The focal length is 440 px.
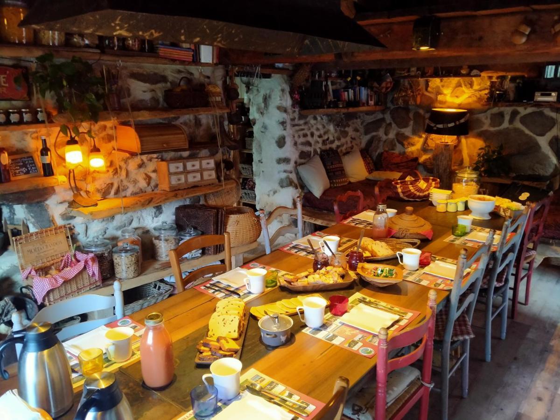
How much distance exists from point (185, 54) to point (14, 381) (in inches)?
92.4

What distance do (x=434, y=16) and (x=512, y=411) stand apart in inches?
98.7

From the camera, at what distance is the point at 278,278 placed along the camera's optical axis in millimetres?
2193

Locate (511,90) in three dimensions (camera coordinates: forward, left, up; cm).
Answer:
(486, -258, 133)

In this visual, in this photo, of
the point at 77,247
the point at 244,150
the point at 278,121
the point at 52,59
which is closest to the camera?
the point at 52,59

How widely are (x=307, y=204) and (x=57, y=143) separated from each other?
2.86 m

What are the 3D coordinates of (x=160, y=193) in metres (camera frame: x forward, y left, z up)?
(3.34, 0.91, 0.12)

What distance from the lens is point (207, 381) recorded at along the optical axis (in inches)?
55.6

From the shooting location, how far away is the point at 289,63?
4.31m

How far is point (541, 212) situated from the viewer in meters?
4.10

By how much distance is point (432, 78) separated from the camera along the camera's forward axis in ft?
17.1

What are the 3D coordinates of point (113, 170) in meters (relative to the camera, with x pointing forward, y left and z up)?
(3.23, 1.23, 0.29)

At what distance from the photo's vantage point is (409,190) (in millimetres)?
3701

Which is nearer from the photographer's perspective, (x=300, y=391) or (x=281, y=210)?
(x=300, y=391)

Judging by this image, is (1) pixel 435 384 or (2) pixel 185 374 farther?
(1) pixel 435 384

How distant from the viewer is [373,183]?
209 inches

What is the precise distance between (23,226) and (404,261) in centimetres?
241

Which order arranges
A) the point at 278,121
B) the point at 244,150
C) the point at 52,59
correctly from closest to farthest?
the point at 52,59
the point at 278,121
the point at 244,150

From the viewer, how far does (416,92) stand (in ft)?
18.0

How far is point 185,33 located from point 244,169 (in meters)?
4.47

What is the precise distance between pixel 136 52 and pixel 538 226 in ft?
11.5

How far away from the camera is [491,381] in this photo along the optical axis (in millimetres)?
2748
